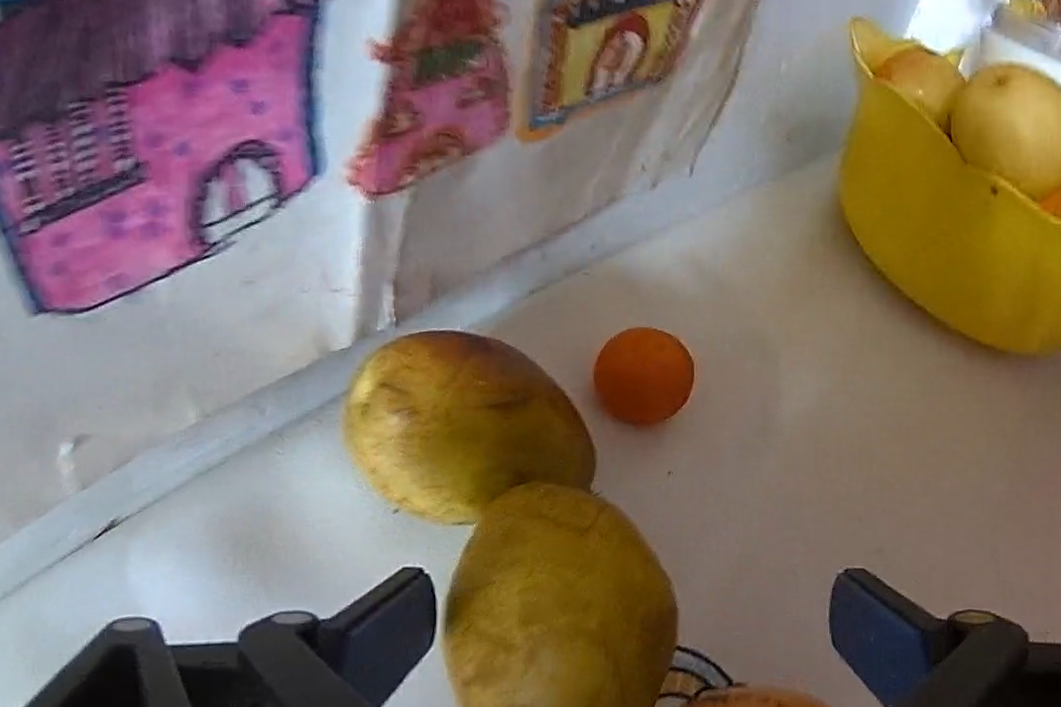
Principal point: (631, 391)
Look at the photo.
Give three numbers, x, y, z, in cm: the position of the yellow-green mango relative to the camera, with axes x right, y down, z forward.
(-1.4, 4.4, 14.0)
